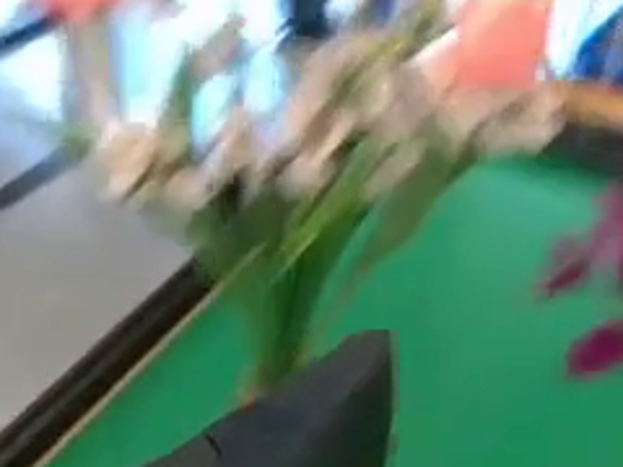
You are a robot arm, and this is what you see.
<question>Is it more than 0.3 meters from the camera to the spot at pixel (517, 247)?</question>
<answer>yes</answer>
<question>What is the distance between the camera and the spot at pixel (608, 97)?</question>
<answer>about 0.901 meters</answer>
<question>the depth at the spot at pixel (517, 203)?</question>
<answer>about 0.746 meters</answer>
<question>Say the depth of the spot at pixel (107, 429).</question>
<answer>about 0.564 meters</answer>
